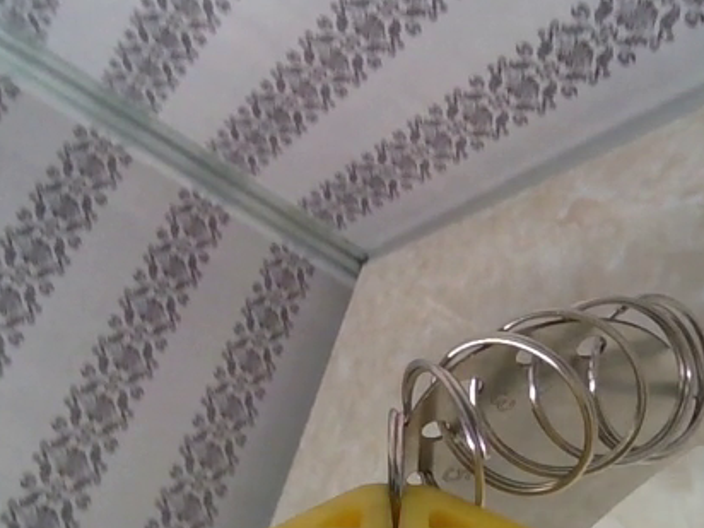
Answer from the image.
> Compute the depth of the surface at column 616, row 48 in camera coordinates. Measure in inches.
20.4 in
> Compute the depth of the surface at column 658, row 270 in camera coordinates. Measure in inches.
17.3 in
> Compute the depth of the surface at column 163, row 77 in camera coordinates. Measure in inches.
29.3 in
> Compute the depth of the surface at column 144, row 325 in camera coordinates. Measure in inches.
30.6 in
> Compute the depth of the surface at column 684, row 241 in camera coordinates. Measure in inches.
17.0 in
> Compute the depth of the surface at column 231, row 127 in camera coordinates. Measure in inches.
30.8 in
